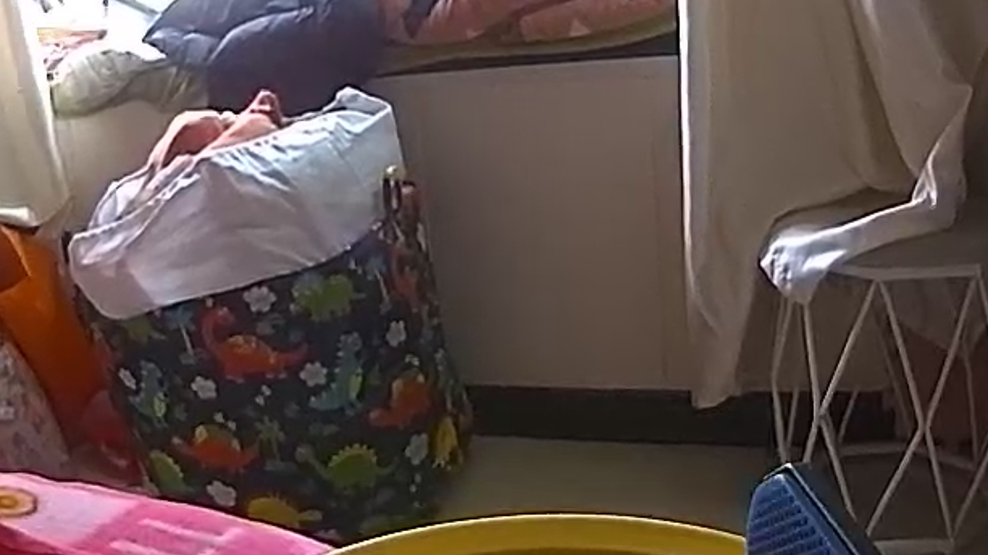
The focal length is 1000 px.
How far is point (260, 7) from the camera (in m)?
1.772
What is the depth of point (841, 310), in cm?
121.3
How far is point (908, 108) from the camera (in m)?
1.083
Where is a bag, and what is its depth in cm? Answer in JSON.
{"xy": [278, 205], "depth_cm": 130.5}
